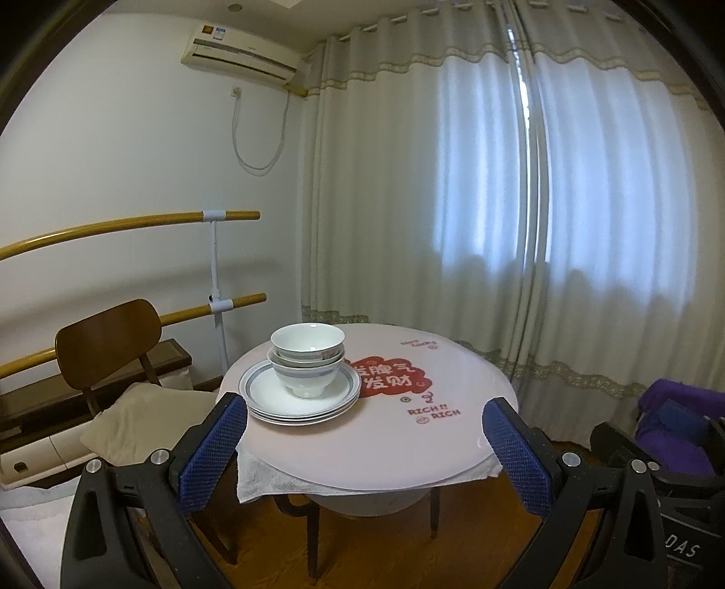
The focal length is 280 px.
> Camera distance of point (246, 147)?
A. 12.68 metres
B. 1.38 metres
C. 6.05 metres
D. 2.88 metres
B
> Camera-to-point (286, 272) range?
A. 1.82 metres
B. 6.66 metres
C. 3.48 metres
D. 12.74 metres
A
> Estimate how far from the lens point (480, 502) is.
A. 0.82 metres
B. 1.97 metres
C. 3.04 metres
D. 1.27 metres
A
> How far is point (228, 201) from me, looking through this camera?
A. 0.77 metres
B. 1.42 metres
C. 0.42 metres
B
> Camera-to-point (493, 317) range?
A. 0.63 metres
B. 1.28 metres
B
